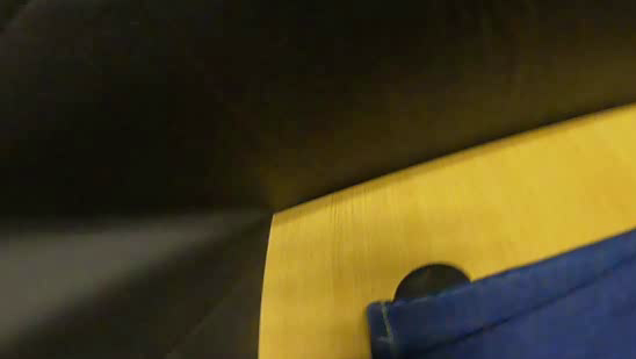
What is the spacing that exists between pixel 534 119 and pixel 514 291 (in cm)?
20.5

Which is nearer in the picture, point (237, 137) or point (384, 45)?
point (384, 45)

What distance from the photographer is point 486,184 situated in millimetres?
307

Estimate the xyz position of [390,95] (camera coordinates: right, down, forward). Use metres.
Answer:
(0.055, -0.077, 0.291)

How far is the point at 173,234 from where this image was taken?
0.373m

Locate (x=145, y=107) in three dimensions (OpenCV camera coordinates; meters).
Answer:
(-0.140, -0.065, 0.267)

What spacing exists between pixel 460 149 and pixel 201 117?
243 mm

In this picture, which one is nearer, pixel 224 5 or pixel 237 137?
pixel 224 5

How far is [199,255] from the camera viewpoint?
15.30 inches

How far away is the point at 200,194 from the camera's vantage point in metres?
0.367

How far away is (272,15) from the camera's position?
22.3cm

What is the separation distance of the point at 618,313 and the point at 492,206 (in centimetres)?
14.9

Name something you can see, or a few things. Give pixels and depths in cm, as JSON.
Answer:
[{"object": "black cloth wall", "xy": [399, 28], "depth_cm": 23.7}, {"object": "wooden table", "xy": [515, 191], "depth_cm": 28.5}, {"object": "tabletop", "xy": [384, 242], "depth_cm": 31.4}]

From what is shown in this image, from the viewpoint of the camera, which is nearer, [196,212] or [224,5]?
[224,5]

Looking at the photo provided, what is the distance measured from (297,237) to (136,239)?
17.5 centimetres

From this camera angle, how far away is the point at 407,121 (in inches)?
12.43

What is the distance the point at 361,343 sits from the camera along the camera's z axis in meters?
0.255

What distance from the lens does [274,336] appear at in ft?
0.979
